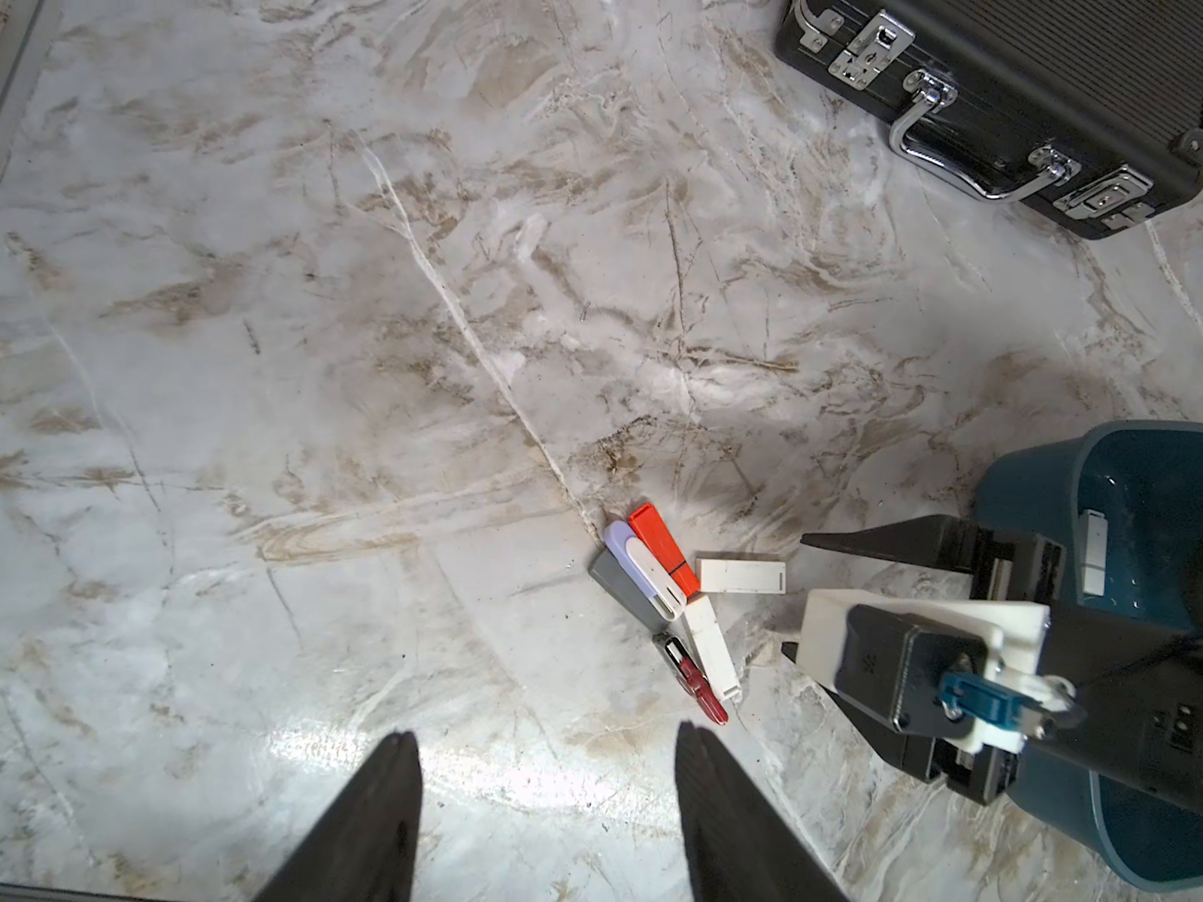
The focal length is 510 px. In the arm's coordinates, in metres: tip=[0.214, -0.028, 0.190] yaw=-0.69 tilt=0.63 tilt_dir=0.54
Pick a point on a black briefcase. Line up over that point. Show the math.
Black briefcase: pixel (1009, 102)
Where the gripper would land: (473, 607)
Offset right in the picture ≈ 0.317 m
Offset up in the picture ≈ 0.284 m
Picture right, in the arm's axes = (cos(yaw), sin(yaw)) = (cos(-0.69), sin(-0.69)) = (0.771, -0.637)
Picture up, in the arm's axes = (-sin(yaw), cos(yaw)) = (0.637, 0.771)
Move = offset right · picture right + offset up · picture up = 0.317 · (0.771, -0.637) + 0.284 · (0.637, 0.771) = (0.425, 0.017) m
New position = tip + move = (0.214, -0.028) + (0.425, 0.017) = (0.639, -0.011) m
Length of the move = √(0.425² + 0.017²) = 0.425 m
Lined up before moving (within 0.02 m)? 0.425 ≥ 0.02, so no
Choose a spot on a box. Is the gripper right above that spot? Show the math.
Box: pixel (1034, 483)
Where the gripper would land: (473, 607)
Offset right in the picture ≈ 0.327 m
Offset up in the picture ≈ 0.064 m
Picture right, in the arm's axes = (cos(yaw), sin(yaw)) = (cos(-0.69), sin(-0.69)) = (0.771, -0.637)
Picture up, in the arm's axes = (-sin(yaw), cos(yaw)) = (0.637, 0.771)
Move = offset right · picture right + offset up · picture up = 0.327 · (0.771, -0.637) + 0.064 · (0.637, 0.771) = (0.293, -0.159) m
New position = tip + move = (0.214, -0.028) + (0.293, -0.159) = (0.507, -0.187) m
Length of the move = √(0.293² + (-0.159)²) = 0.333 m
Lined up (within 0.02 m)? 0.333 ≥ 0.02, so no
